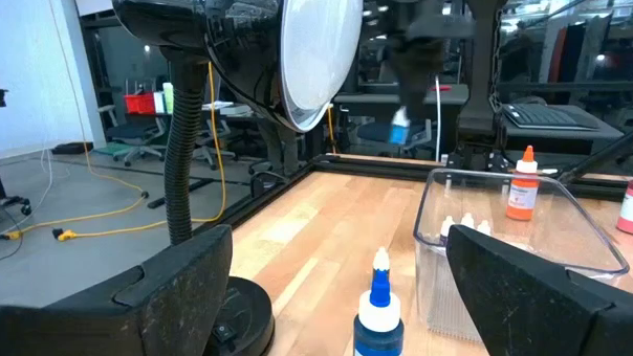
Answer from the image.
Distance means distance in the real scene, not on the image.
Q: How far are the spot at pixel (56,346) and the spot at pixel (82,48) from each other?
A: About 4.15 m
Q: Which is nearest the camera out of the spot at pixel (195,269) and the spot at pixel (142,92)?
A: The spot at pixel (195,269)
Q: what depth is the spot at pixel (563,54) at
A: About 2.62 m
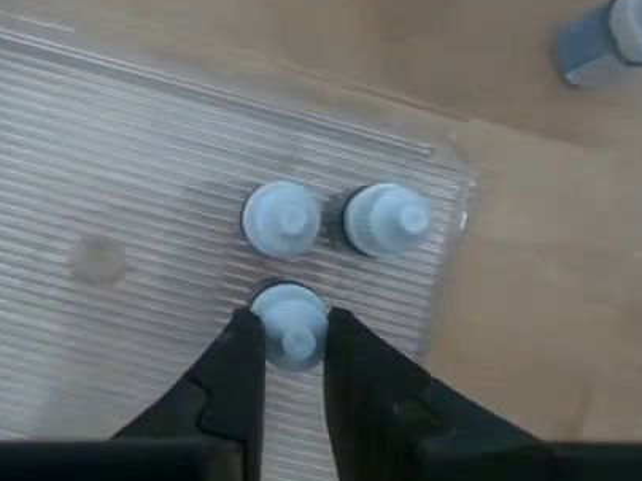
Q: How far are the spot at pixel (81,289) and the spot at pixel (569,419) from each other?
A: About 0.16 m
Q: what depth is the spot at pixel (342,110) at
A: About 0.16 m
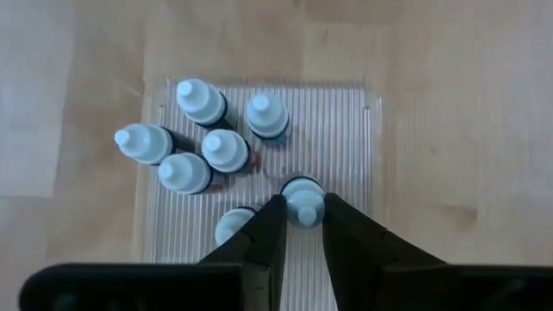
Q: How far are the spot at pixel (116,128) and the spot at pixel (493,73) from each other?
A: About 0.20 m
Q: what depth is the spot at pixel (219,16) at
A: About 0.16 m
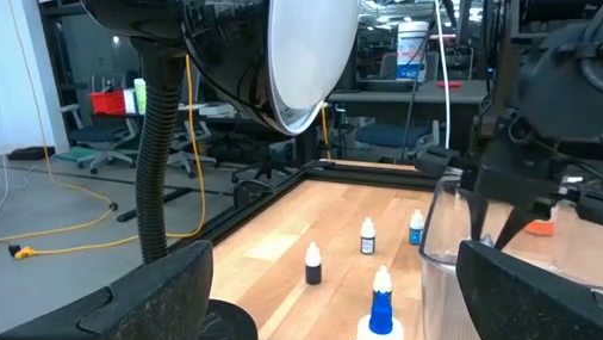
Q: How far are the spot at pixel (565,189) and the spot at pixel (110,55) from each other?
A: About 3.62 m
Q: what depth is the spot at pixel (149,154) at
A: About 0.26 m
